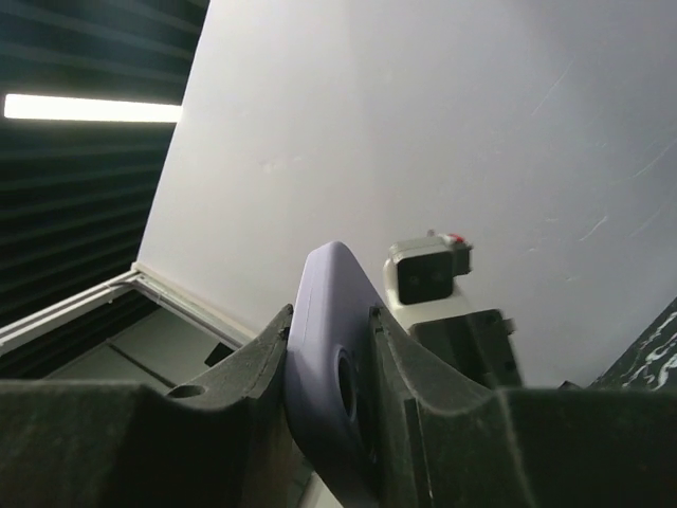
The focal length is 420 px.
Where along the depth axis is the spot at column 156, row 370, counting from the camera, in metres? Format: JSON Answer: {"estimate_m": 3.229}
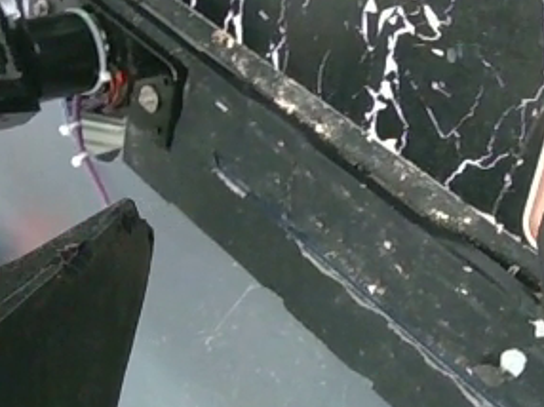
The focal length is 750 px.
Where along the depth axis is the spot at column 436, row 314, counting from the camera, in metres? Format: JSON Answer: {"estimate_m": 0.412}
